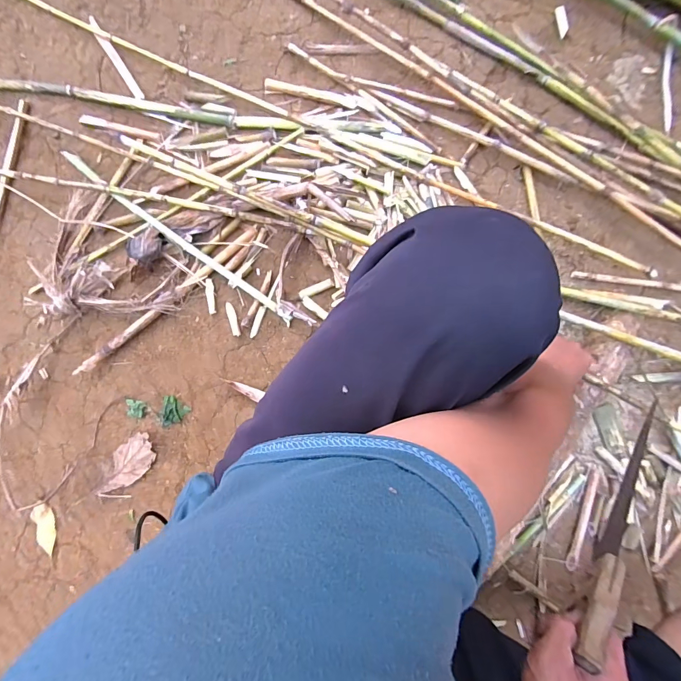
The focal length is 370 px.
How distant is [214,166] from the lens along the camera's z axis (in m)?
0.73

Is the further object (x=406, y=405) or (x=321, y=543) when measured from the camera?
(x=406, y=405)

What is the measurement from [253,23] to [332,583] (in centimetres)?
96.7

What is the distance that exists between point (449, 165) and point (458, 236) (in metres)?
0.57

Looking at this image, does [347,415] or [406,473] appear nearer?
[406,473]

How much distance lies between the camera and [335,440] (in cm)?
18.6

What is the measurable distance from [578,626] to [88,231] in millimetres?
967

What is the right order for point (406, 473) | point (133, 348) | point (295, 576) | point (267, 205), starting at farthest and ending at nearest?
point (133, 348) → point (267, 205) → point (406, 473) → point (295, 576)

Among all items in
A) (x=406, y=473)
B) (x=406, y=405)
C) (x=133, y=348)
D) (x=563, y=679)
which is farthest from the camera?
(x=133, y=348)

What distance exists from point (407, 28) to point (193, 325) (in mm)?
702

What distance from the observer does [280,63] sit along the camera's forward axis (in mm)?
734

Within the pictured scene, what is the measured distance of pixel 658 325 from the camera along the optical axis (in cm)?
66.9

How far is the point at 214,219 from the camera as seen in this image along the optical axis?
0.71 m

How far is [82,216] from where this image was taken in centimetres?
74.2

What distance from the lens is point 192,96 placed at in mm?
745

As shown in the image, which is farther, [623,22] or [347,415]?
[623,22]

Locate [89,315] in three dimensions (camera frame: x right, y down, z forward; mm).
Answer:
(-495, -49, 725)

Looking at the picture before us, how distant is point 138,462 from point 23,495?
0.25 metres

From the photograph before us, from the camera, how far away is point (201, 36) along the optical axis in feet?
2.48

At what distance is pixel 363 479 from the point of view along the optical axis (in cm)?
14.5

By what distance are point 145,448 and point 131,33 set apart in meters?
0.84

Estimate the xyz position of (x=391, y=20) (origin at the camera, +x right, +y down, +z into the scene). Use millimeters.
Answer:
(97, -614, 715)

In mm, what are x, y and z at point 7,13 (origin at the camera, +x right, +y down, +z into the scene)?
(-710, -697, 786)
